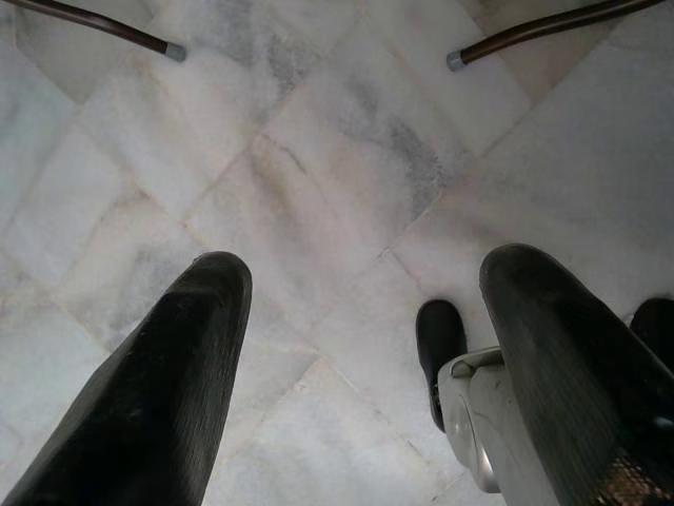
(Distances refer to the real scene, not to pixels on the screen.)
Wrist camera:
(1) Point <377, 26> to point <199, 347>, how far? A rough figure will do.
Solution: That's roughly 710 mm.
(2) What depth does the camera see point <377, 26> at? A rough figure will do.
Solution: Somewhere near 667 mm.
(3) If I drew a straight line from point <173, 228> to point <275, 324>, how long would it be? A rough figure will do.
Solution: Somewhere around 233 mm.
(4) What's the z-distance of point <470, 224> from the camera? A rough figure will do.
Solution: Close to 640 mm.
